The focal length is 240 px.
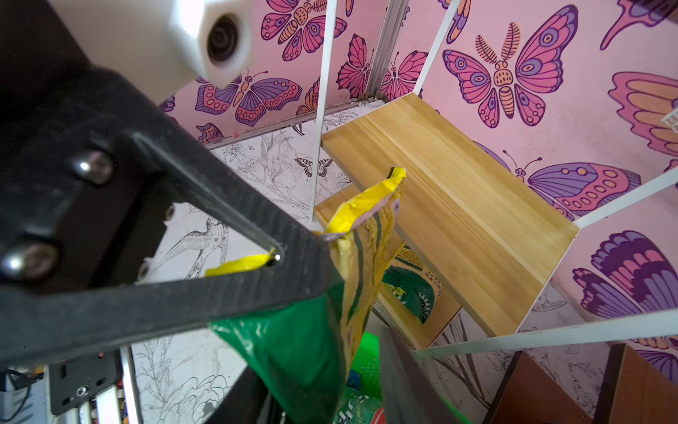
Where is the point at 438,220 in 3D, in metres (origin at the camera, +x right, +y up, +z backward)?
(0.123, -0.013, -0.277)

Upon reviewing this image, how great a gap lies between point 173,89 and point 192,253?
0.397 metres

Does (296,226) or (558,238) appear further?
(558,238)

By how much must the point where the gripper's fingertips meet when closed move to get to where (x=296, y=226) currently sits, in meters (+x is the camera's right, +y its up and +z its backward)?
(-0.012, 0.045, 0.022)

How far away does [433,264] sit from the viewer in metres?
0.248

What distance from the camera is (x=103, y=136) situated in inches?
2.25

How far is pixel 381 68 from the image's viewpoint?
710 mm

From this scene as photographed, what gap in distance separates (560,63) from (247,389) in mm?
597

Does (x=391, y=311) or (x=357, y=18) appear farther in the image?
(x=357, y=18)

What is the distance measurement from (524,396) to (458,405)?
0.108 metres

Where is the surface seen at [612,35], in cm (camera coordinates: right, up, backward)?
(40.9, 23.5, -34.6)

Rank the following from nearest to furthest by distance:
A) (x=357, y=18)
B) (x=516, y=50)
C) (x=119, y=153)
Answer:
(x=119, y=153)
(x=516, y=50)
(x=357, y=18)

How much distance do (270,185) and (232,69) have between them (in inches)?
16.65

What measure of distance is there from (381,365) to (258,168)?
50.6cm

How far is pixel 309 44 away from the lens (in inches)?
22.08

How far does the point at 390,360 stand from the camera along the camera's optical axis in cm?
8.3

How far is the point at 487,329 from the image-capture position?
0.225 metres

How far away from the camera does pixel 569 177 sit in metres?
0.444

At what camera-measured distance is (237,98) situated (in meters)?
0.567

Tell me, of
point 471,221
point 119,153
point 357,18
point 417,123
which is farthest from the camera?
point 357,18

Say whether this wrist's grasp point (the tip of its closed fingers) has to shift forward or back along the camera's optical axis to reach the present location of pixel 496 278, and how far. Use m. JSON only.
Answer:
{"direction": "forward", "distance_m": 0.155}

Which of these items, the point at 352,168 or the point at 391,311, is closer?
the point at 352,168

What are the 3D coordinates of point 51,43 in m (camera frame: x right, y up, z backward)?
(-0.061, 0.033, -0.052)

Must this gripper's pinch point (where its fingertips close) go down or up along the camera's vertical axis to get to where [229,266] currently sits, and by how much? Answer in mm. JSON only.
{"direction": "up", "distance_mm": 35}

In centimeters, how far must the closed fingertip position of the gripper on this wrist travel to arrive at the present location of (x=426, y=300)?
31.3

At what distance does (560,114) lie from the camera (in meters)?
0.425

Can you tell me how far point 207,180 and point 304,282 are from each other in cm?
3.8
